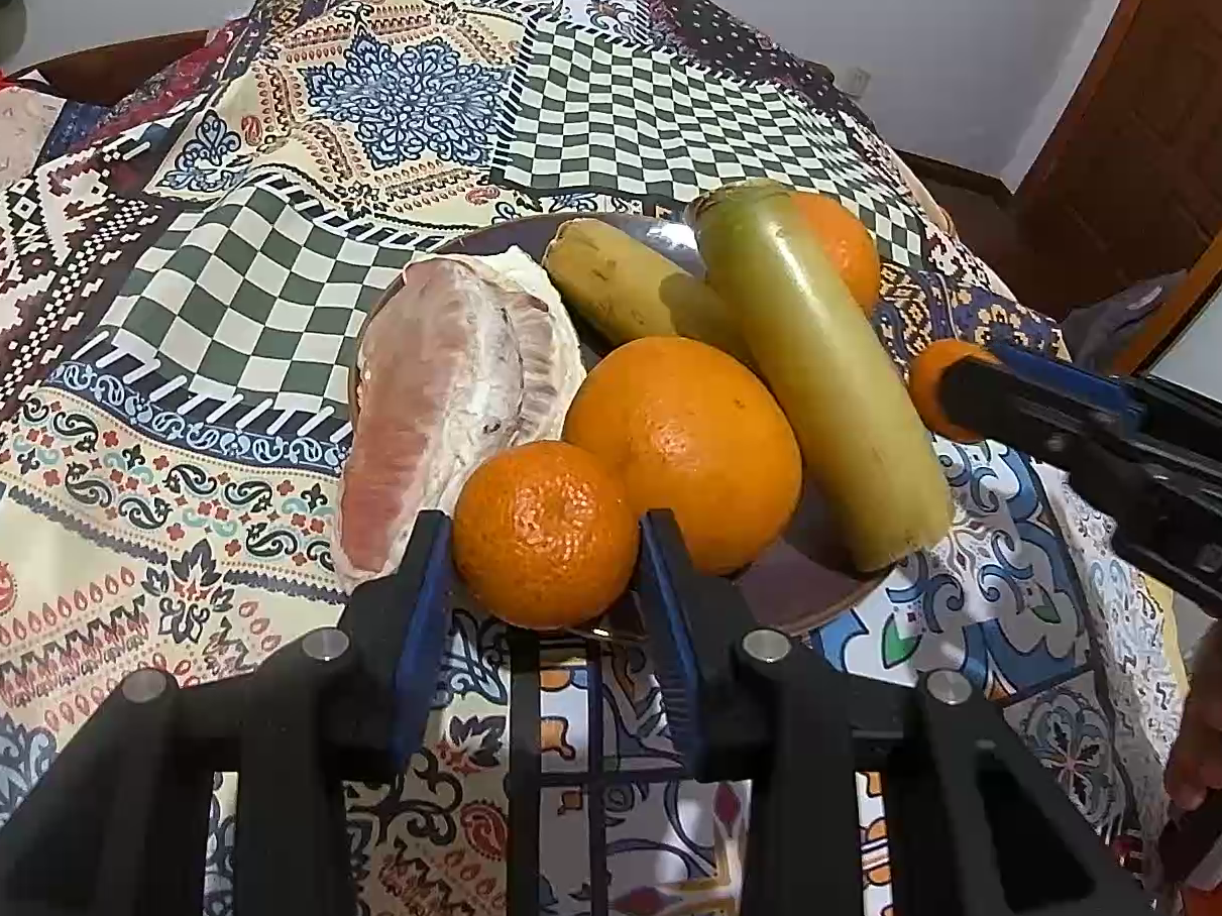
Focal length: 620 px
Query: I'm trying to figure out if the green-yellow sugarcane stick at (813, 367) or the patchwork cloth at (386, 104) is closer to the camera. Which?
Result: green-yellow sugarcane stick
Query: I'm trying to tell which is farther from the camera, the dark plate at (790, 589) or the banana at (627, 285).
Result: banana
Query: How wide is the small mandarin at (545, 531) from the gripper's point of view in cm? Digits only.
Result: 3.5
